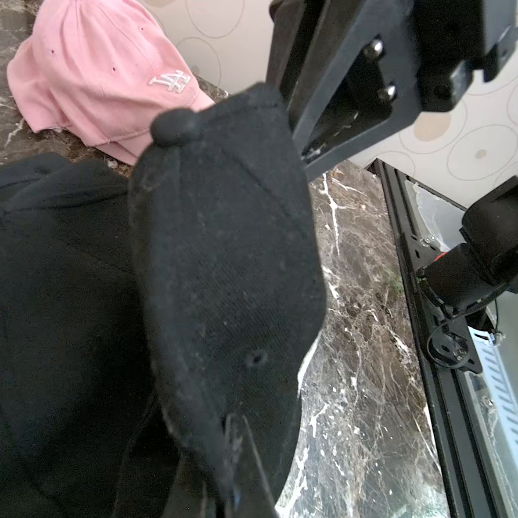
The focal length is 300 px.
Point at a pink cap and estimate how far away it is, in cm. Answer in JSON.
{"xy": [98, 72], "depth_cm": 29.2}
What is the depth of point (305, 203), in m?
0.099
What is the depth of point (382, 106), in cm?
13.9
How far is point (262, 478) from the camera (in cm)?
6.8
